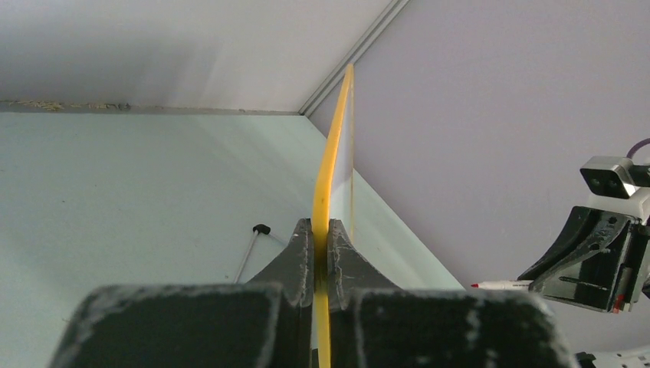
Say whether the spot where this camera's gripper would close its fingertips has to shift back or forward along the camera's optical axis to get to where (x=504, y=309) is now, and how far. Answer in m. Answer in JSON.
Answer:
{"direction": "back", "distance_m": 0.116}

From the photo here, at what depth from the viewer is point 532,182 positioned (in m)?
0.77

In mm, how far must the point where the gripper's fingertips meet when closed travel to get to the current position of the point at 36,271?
238

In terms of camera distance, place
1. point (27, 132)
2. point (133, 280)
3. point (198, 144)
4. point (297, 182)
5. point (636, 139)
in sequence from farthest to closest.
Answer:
point (636, 139) > point (297, 182) > point (198, 144) > point (27, 132) > point (133, 280)

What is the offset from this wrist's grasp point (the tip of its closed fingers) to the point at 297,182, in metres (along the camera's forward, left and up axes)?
(0.470, 0.054, 0.023)

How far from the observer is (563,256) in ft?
1.16

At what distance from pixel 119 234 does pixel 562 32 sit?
88.2 centimetres

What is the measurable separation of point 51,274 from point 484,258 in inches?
34.10

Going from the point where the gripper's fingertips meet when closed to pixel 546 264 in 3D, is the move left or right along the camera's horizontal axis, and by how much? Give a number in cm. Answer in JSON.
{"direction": "right", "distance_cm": 23.6}

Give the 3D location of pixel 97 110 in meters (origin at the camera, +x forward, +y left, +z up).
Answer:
(0.412, 0.290, 0.093)

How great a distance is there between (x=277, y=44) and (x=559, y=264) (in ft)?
1.78

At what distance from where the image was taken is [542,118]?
742 millimetres

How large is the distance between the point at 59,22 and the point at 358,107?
2.229 ft

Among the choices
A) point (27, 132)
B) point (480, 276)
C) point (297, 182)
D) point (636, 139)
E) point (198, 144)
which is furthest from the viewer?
point (480, 276)

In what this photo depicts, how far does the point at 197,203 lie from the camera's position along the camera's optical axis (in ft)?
1.32

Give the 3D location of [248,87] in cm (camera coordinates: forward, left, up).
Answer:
(65.0, 15.5, 19.1)

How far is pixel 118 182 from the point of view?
1.138ft

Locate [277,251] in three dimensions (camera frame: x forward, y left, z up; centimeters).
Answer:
(44.3, 6.7, -8.9)

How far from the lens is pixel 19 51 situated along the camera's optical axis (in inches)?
11.96

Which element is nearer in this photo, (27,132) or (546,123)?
(27,132)

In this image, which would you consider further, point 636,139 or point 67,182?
point 636,139

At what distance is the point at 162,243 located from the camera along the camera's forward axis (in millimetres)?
331

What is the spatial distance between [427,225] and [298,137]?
1.360 ft

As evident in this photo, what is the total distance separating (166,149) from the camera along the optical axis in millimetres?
435

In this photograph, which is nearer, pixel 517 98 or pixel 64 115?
pixel 64 115

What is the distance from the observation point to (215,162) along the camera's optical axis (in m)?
0.49
